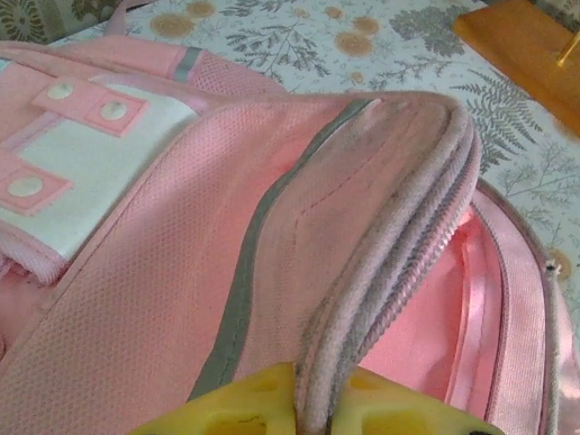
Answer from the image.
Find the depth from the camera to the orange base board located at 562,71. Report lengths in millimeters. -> 455 mm
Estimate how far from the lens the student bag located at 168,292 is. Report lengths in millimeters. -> 212 mm
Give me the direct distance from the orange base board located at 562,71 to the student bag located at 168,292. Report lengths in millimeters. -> 467 mm
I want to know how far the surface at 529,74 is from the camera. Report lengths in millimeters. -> 447 mm
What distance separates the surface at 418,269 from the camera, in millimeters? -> 83 mm
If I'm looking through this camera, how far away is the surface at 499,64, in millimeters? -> 463 mm
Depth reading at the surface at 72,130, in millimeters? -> 249 mm
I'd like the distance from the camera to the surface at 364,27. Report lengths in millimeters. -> 473 mm
